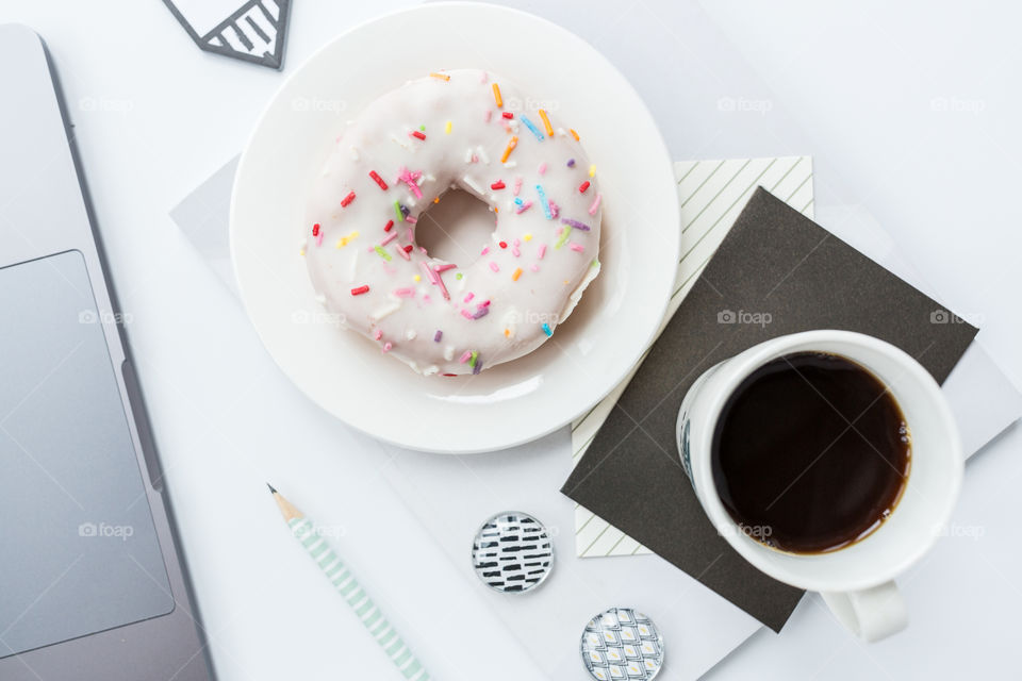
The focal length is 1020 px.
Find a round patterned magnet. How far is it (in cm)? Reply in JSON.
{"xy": [512, 552], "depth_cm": 33.7}
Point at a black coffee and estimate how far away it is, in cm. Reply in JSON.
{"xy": [810, 452], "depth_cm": 29.9}
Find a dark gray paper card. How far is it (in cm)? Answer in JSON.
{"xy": [714, 331], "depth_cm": 33.6}
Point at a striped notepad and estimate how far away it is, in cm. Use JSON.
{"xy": [699, 243], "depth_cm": 33.7}
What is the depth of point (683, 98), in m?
0.343
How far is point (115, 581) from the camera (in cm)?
34.1
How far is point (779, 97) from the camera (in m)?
0.355
